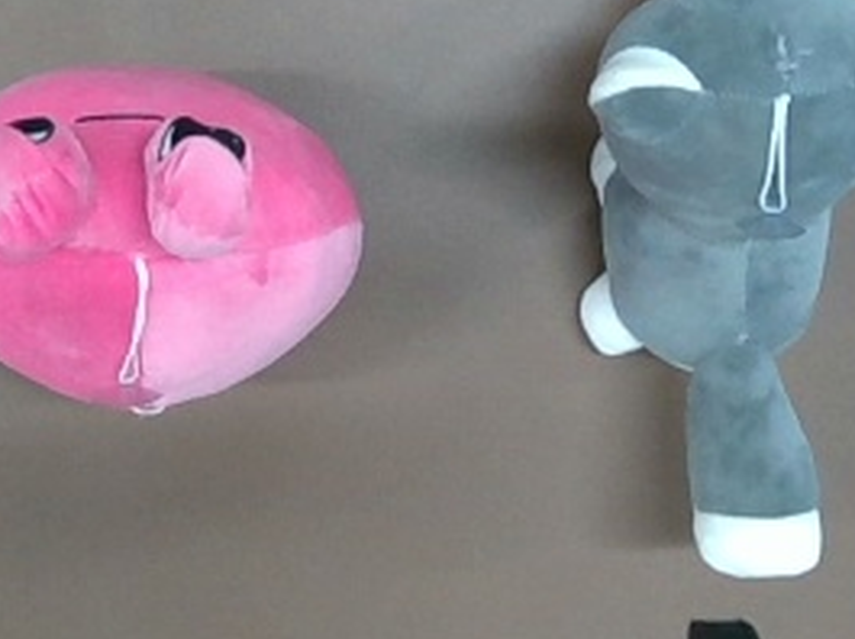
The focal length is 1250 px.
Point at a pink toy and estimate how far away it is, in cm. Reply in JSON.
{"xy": [127, 233], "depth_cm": 45.8}
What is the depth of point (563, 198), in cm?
61.9
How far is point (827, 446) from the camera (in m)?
0.629
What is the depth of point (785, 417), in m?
0.529
